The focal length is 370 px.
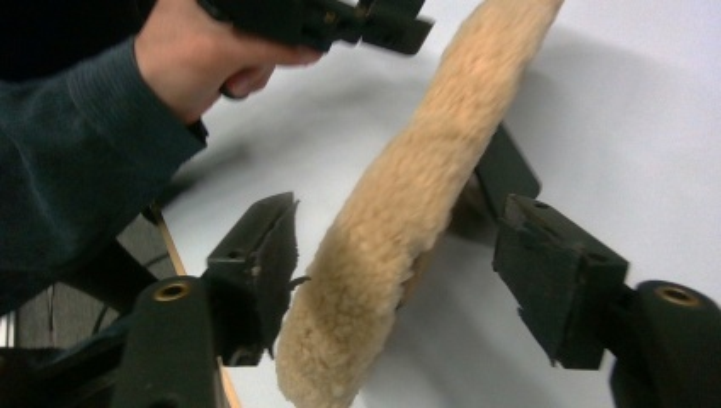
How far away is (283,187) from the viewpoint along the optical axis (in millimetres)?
292

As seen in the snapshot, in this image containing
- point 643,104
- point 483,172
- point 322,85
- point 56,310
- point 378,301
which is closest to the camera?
point 378,301

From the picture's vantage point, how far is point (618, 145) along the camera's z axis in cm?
23.9

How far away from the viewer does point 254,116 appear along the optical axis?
0.349 metres

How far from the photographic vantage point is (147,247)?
1178mm

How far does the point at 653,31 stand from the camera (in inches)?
11.15

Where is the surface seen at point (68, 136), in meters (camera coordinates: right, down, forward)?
(-0.177, -0.041, 0.223)

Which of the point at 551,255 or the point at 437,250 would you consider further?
the point at 437,250

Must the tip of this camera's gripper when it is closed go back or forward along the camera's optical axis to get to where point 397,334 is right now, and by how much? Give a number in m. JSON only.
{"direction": "forward", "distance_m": 0.097}

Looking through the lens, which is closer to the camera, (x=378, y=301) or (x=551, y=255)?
(x=551, y=255)

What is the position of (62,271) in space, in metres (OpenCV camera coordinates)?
(-0.219, 0.050, 0.270)

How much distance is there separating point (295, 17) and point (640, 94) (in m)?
0.238

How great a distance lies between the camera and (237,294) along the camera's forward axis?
0.233ft

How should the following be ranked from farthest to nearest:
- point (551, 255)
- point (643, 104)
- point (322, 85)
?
point (322, 85) > point (643, 104) > point (551, 255)

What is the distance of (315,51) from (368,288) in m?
0.171

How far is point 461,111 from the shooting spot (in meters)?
0.130

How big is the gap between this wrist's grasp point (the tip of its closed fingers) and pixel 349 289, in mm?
23

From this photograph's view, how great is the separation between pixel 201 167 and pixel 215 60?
0.438 ft

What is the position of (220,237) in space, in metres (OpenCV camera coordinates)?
(-0.106, 0.026, 0.280)

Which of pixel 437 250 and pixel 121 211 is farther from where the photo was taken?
pixel 121 211

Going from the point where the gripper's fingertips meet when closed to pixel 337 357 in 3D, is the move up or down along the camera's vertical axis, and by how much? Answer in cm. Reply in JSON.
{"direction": "down", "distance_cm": 3.9}

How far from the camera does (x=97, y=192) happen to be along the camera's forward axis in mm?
248

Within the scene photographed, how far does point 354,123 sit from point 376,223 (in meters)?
0.217

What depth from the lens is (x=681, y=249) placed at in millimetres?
196

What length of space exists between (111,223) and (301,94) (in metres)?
0.191

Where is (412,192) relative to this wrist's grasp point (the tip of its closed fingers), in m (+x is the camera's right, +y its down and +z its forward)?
(0.007, -0.010, -0.002)

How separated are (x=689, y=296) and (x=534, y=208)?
0.034 m
